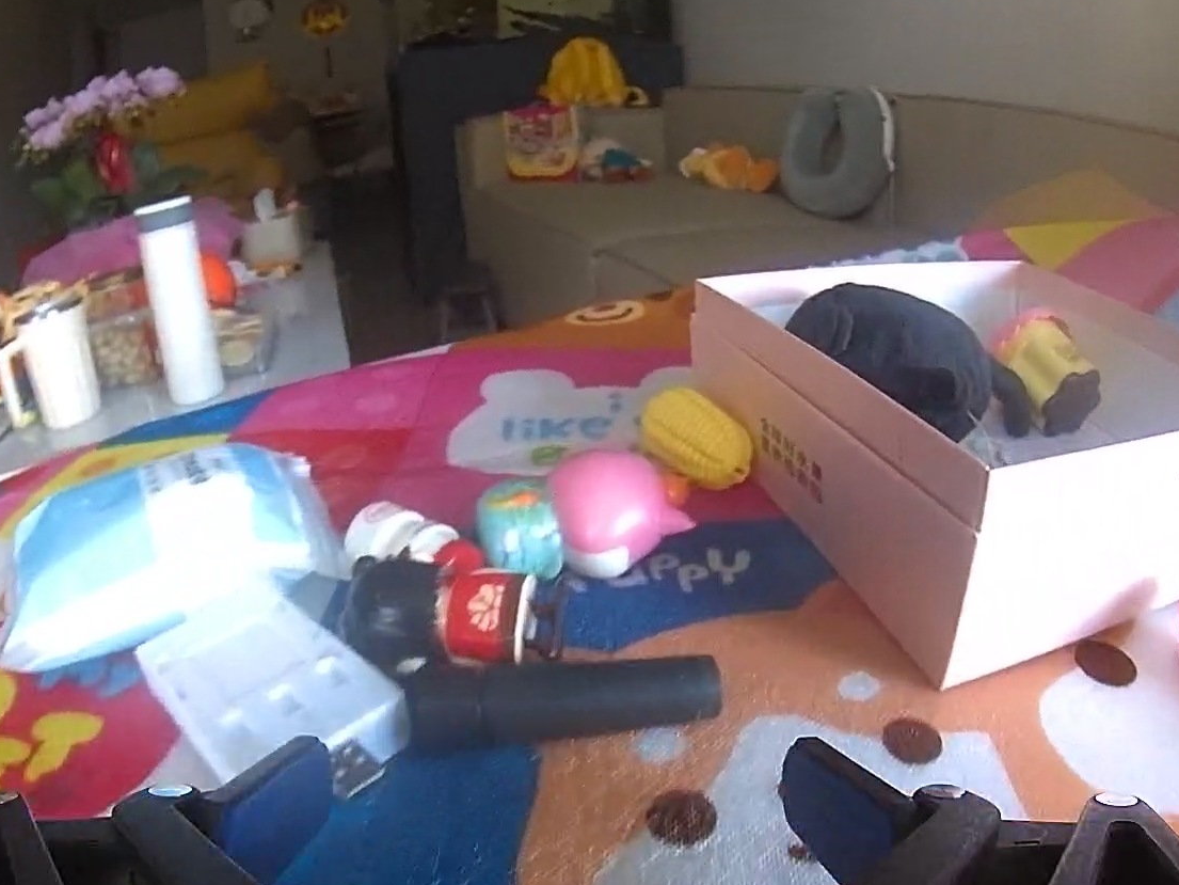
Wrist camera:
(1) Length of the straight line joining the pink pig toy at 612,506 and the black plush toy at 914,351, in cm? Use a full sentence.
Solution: The segment joining the pink pig toy at 612,506 and the black plush toy at 914,351 has a length of 13.8 cm.
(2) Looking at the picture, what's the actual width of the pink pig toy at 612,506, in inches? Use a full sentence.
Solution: The span of the pink pig toy at 612,506 from edge to edge is 1.5 in.
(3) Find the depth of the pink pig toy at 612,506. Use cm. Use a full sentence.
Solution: The estimated depth of the pink pig toy at 612,506 from the camera is 24.6 cm.
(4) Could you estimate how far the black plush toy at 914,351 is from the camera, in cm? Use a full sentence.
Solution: Relative to the camera, the black plush toy at 914,351 sits at a depth of 27.6 cm.
